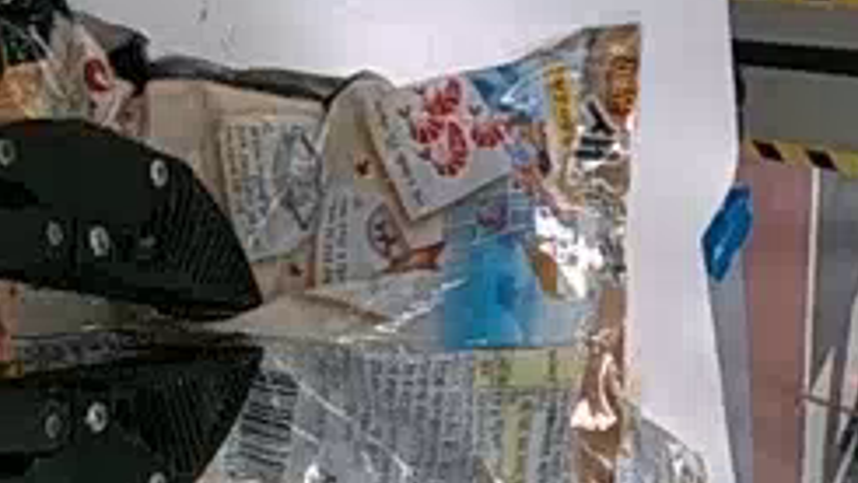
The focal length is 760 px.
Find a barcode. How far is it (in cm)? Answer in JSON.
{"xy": [257, 453], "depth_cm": 21.3}
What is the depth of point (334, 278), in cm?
24.3
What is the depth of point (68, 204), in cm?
15.7
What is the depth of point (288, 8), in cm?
30.0
